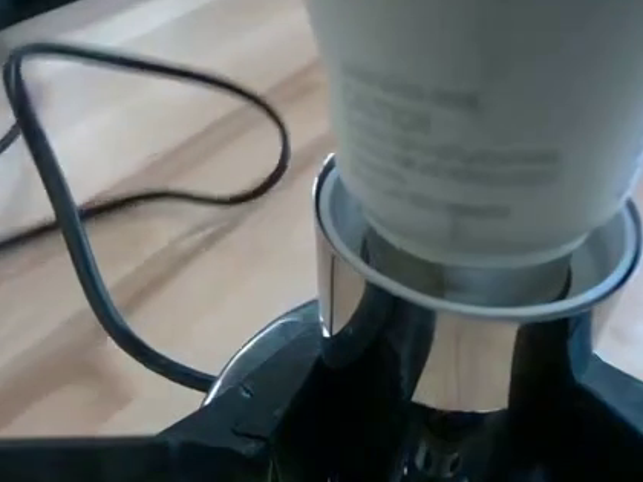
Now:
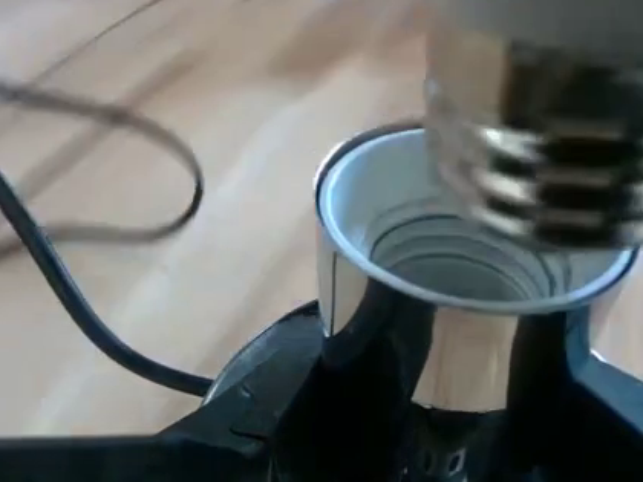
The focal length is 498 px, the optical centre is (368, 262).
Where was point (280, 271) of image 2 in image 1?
hidden
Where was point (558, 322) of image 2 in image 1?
on the gripper
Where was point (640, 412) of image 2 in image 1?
on the gripper
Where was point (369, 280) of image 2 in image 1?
moved
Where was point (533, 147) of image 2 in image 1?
moved
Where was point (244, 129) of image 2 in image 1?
hidden
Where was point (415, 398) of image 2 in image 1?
on the gripper
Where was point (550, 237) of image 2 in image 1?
moved
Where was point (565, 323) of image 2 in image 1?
on the gripper
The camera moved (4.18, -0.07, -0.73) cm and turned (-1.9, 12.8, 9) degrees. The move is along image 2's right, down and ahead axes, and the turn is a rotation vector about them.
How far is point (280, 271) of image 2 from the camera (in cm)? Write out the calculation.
In image 1: hidden, so can't triangulate
Depth by eye ≈ 22.5 cm
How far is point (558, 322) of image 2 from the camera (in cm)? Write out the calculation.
In image 1: it moves with the camera, so can't triangulate
Depth by eye ≈ 6.3 cm
